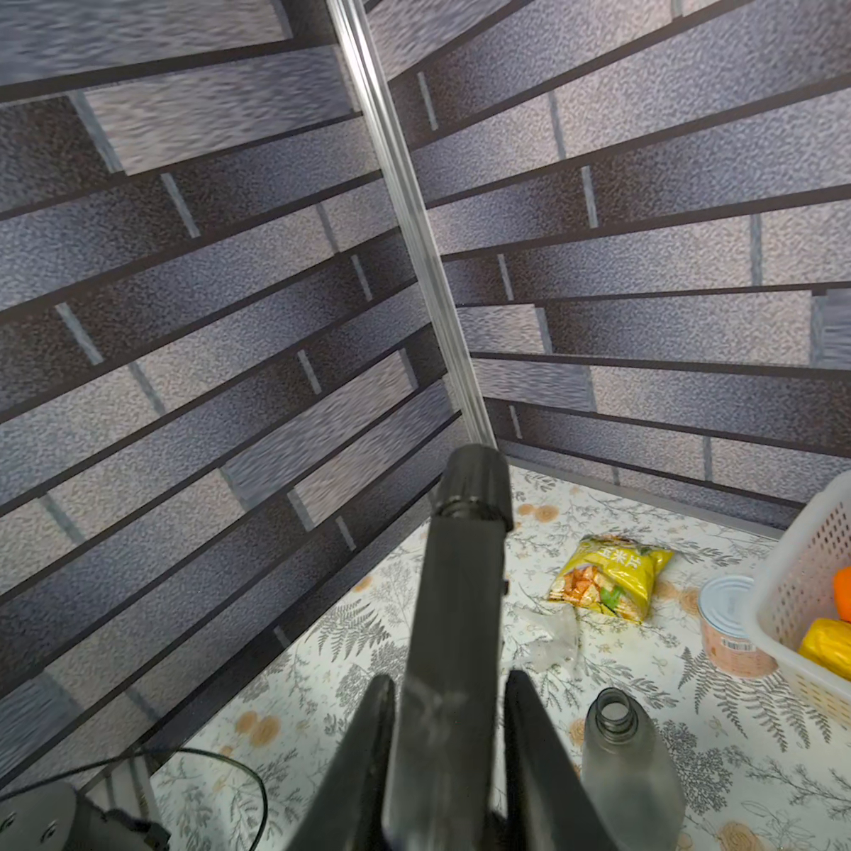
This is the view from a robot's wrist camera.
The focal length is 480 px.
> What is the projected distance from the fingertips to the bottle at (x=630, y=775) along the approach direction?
approx. 5.8 inches
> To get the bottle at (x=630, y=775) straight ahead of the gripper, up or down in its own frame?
down
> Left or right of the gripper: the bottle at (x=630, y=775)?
right
